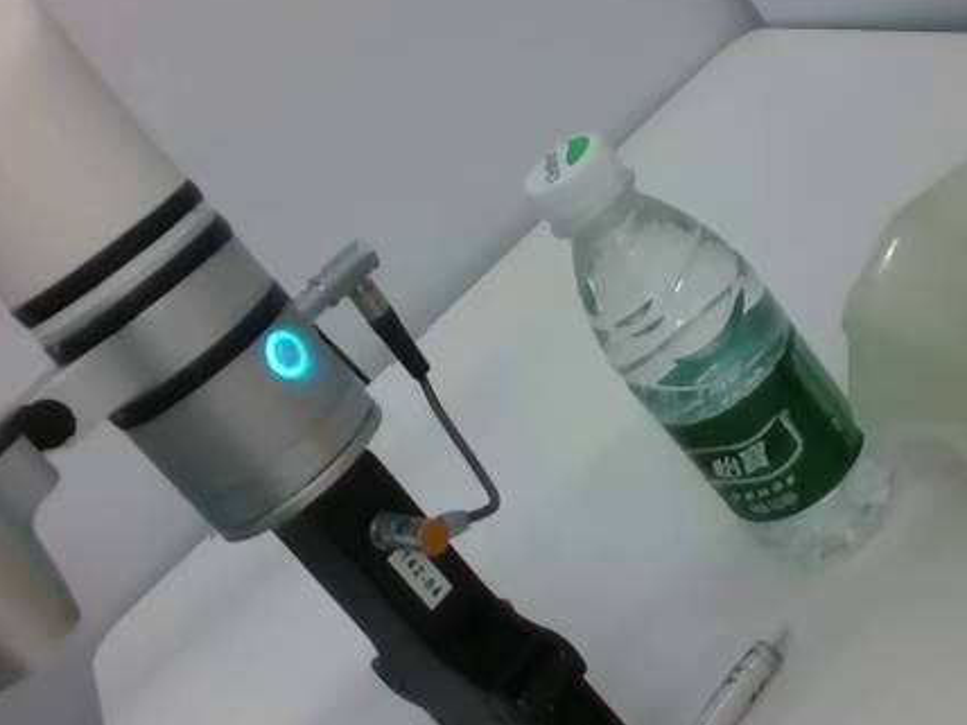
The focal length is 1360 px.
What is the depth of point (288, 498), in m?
0.374
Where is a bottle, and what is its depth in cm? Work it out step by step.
Pixel: (719, 364)
Edge pixels: (553, 150), (856, 544)
Span in the image = √((856 − 553)² + (544 − 150)²) = 497 px
Real span ≈ 17.9 cm
Distance = focal length × real span ÷ span in the image = 1360 × 17.9 ÷ 497 = 49.0 cm
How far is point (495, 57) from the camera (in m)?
0.873
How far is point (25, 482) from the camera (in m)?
0.342
